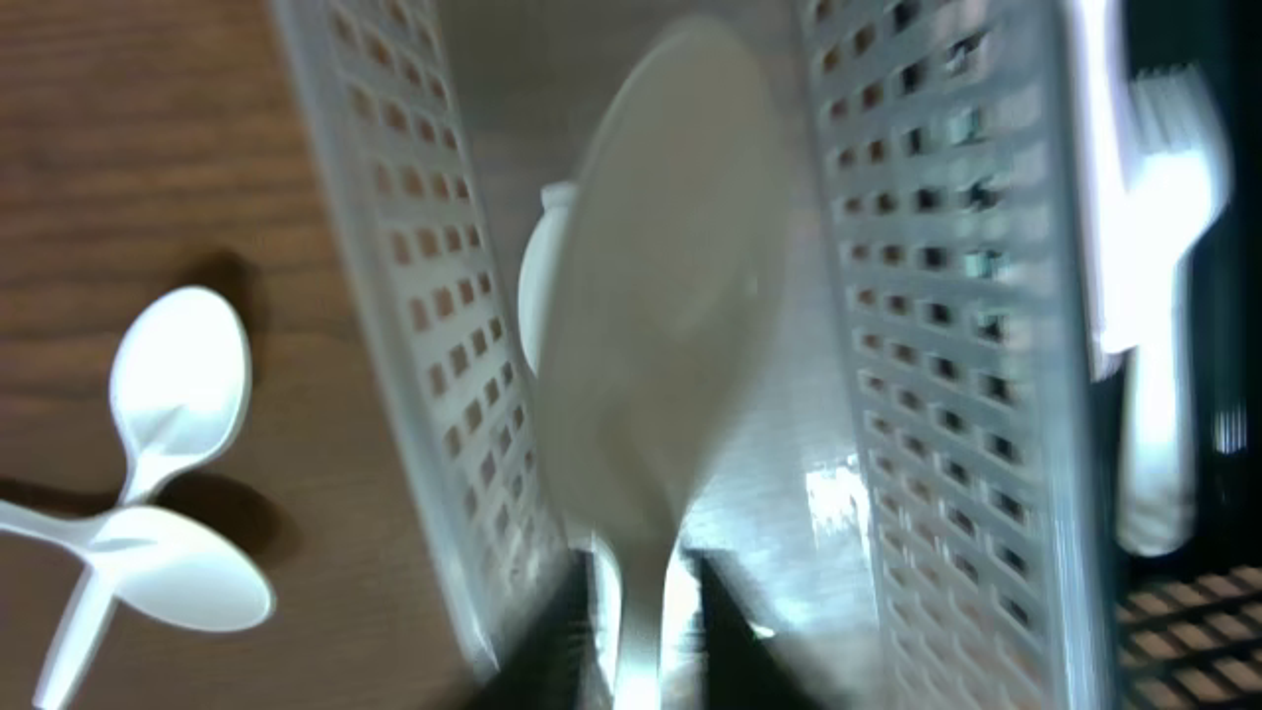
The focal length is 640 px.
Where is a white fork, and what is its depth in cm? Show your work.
Location: (1180, 190)
Edge pixels: (1167, 552), (1184, 69)
Size in pixels = sqrt((1184 - 1167)**2 + (552 - 69)**2) = 483 px
Physical size ~ 15.7 cm
Distance from the camera = focal length * physical size / size in pixels = 640 * 15.7 / 483 = 20.8 cm
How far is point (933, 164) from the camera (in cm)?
14.4
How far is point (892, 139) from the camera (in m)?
0.158
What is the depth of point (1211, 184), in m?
0.193
